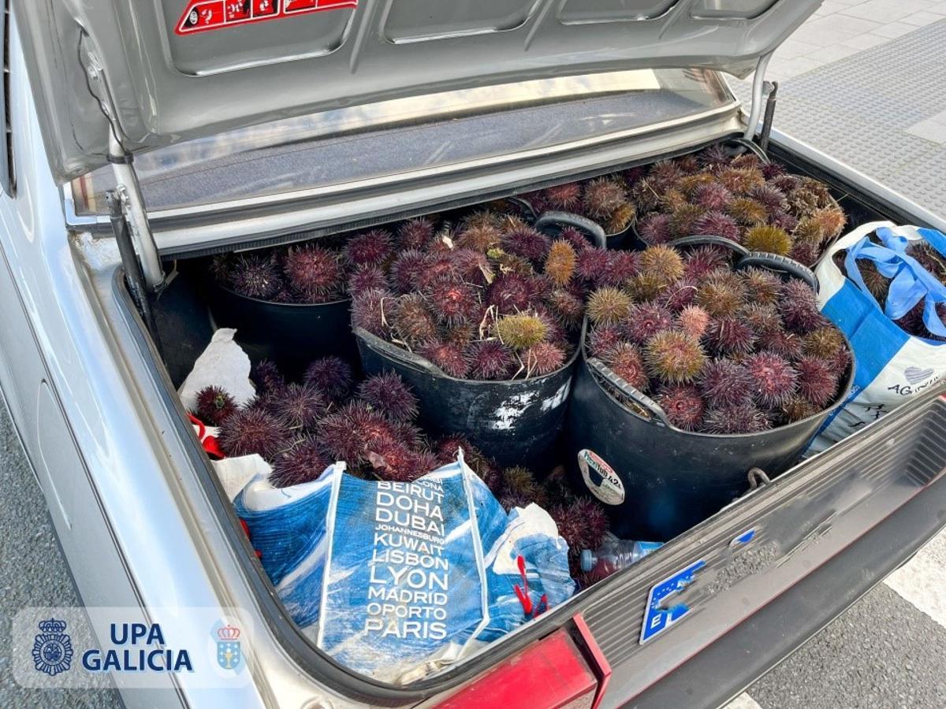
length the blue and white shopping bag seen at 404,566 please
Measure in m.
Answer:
0.425 meters.
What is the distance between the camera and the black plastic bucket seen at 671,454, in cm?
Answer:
141.8 centimeters.
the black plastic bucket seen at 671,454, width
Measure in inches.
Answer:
17.7 inches.
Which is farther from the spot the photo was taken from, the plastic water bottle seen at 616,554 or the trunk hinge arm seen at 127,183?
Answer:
The plastic water bottle.
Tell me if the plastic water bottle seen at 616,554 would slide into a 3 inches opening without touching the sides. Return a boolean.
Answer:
True
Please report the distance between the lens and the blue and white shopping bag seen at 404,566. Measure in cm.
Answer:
119.8 centimeters.
